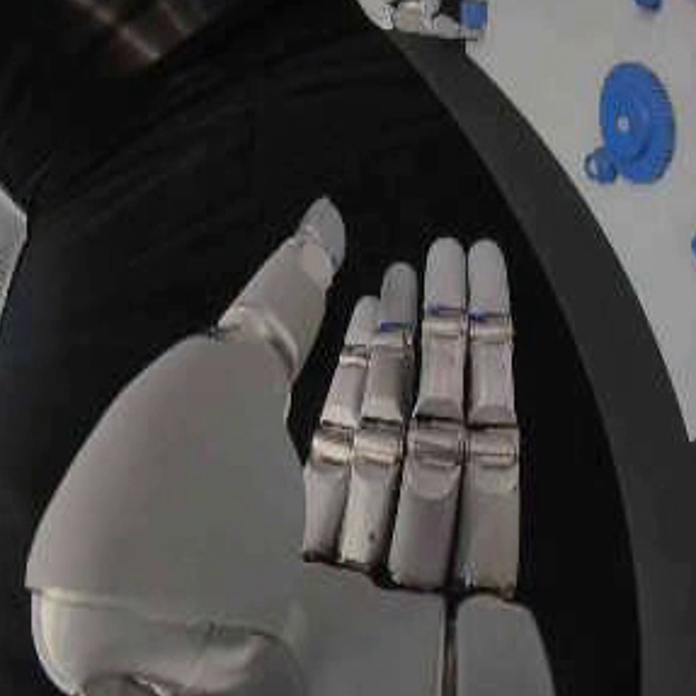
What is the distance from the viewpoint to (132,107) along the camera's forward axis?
114.3cm

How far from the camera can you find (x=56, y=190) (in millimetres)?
1203

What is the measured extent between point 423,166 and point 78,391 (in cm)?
108.7

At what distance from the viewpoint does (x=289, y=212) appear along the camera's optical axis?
82.7cm

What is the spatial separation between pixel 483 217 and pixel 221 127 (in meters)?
0.92

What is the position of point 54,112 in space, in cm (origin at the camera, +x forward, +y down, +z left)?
(93.3, -89.1, 123.4)

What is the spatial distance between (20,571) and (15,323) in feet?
2.85

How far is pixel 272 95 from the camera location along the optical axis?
107.0cm

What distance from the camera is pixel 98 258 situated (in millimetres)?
926

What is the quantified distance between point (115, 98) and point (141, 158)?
0.32 m

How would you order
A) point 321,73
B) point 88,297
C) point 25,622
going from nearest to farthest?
1. point 25,622
2. point 88,297
3. point 321,73

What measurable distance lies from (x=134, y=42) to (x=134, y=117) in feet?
1.06

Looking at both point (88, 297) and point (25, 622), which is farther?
point (88, 297)

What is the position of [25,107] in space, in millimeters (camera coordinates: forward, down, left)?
(820, -892, 1318)

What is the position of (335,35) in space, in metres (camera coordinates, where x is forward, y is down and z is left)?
(1.195, -1.069, -0.007)

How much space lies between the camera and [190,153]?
3.373 ft

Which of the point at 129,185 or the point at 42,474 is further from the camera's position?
the point at 129,185

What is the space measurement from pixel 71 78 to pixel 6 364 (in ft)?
3.36

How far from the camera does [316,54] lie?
1.15 meters

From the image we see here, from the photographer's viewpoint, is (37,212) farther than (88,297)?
Yes

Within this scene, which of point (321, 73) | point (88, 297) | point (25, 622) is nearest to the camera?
point (25, 622)

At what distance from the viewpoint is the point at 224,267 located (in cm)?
79.5

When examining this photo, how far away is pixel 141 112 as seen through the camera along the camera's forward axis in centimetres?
118.9
